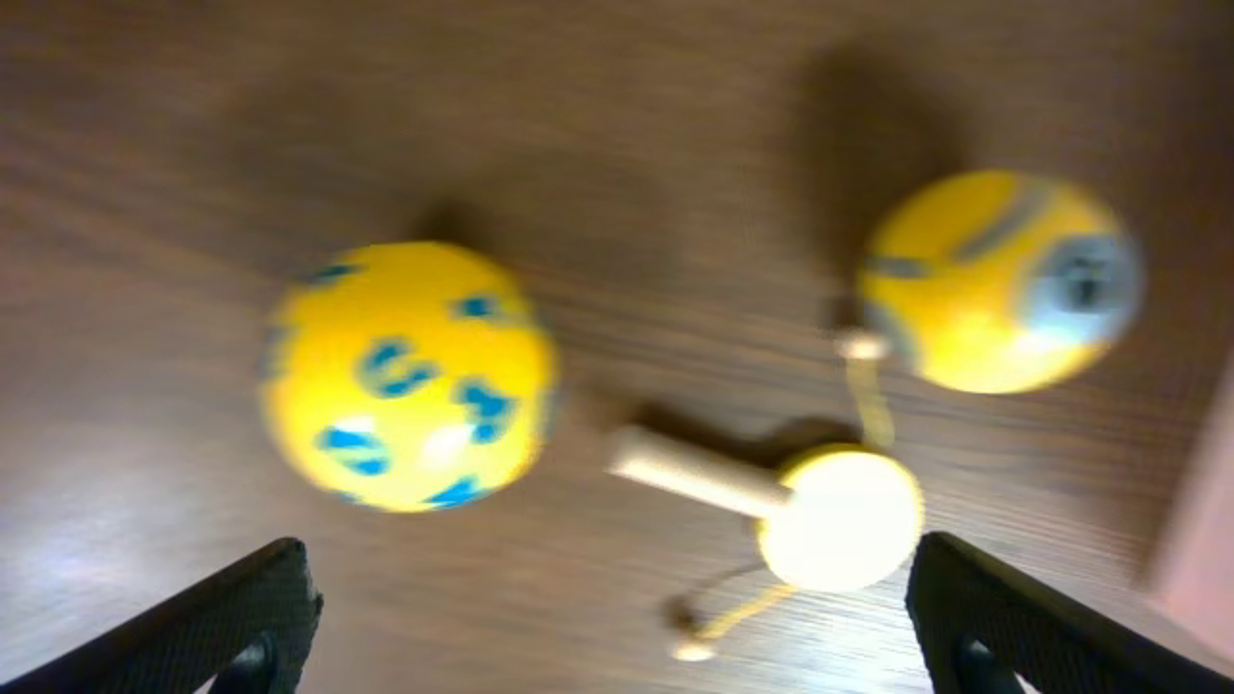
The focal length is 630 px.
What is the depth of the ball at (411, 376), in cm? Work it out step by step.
True span ≈ 6.3 cm
Edges: (263, 376), (554, 376)
Span in pixels = 554 − 263 = 291 px
Distance from the camera = focal length × true span / span in pixels = 630 × 6.3 / 291 = 13.6 cm
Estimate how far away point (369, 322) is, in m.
0.126
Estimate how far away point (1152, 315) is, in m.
0.205
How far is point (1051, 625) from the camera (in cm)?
6.6
